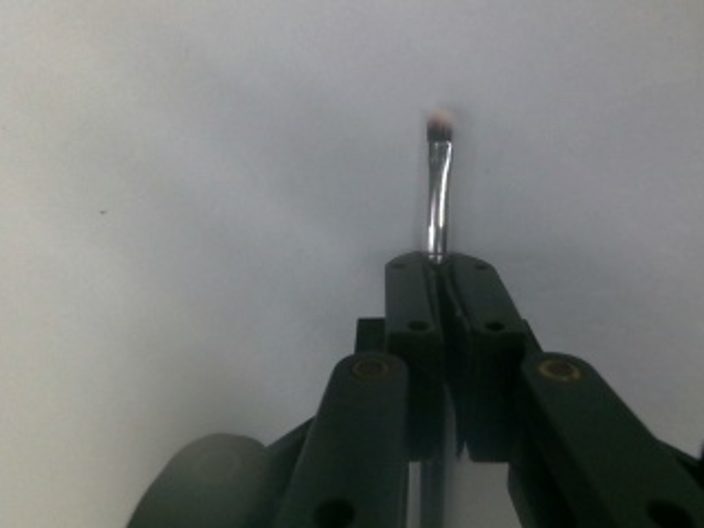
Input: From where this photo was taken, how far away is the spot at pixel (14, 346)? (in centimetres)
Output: Around 12.7 centimetres.
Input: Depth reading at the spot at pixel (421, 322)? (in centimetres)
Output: About 7.6 centimetres.
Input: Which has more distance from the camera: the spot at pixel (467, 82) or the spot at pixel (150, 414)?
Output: The spot at pixel (150, 414) is the more distant one.
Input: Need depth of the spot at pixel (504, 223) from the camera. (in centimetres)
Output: Somewhere near 10.4 centimetres.
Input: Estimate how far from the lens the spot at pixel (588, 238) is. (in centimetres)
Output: Roughly 10.3 centimetres from the viewpoint.
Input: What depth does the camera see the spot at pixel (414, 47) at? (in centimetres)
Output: Maybe 9.9 centimetres.
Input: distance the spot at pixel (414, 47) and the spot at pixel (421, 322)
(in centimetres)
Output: Just about 5.9 centimetres.
